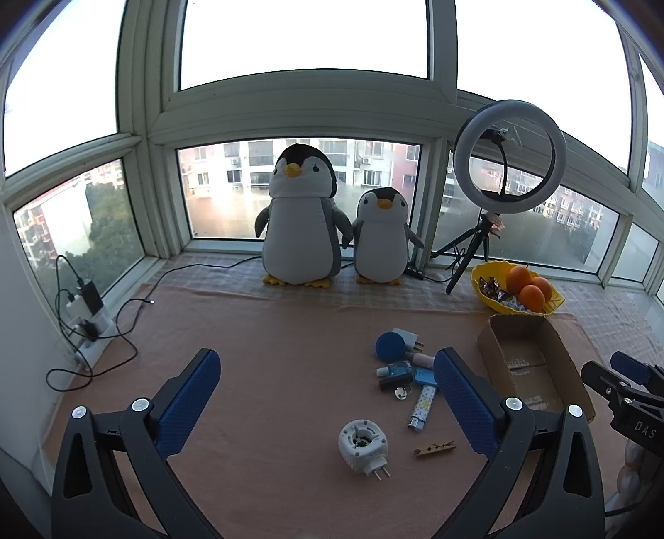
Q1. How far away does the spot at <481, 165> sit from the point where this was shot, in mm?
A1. 504 millimeters

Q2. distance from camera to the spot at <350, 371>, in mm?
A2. 384 millimeters

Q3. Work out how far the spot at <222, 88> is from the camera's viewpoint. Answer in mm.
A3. 415 millimeters

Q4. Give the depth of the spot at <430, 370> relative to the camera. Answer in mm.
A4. 374 millimeters

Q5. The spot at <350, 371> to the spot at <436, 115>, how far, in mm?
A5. 510 millimeters

